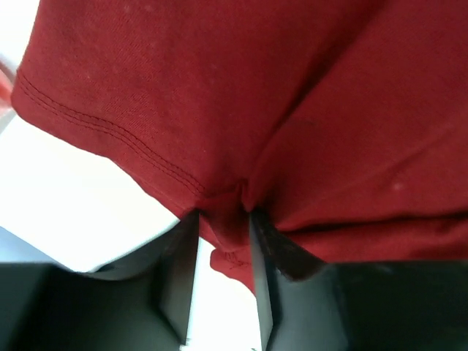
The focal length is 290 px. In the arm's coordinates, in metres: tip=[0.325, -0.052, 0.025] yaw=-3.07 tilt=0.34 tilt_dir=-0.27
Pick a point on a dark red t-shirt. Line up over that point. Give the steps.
Dark red t-shirt: at (317, 112)
Spot straight below the gripper: (224, 210)
Gap right in the picture ≈ 0.036 m
Gap up in the picture ≈ 0.066 m
Picture right, in the arm's axes = (cos(yaw), sin(yaw)) = (cos(-3.07), sin(-3.07)) = (-0.997, -0.072)
Picture up, in the arm's axes = (-sin(yaw), cos(yaw)) = (0.072, -0.997)
Move = gap right × picture right + gap up × picture up = 0.036 × (-0.997, -0.072) + 0.066 × (0.072, -0.997) = (-0.031, -0.068) m
New position = tip + move = (0.325, -0.052) + (-0.031, -0.068) = (0.294, -0.120) m
Distance to move = √((-0.031)² + (-0.068)²) = 0.075 m
Lined up before moving (within 0.02 m)? 0.075 ≥ 0.02, so no
